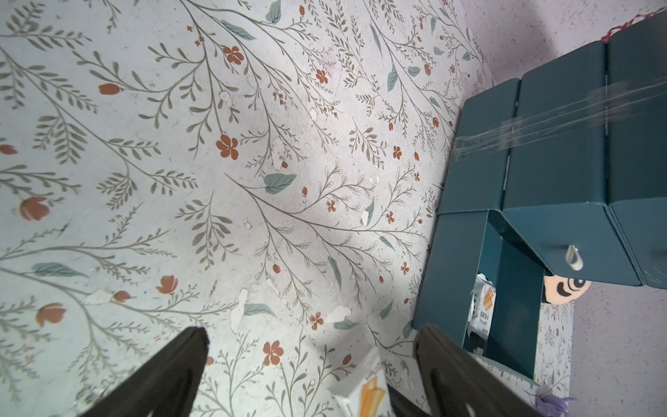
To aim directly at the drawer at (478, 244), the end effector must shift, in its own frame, down.
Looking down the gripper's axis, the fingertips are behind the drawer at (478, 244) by 15 centimetres.
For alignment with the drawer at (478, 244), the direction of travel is right.
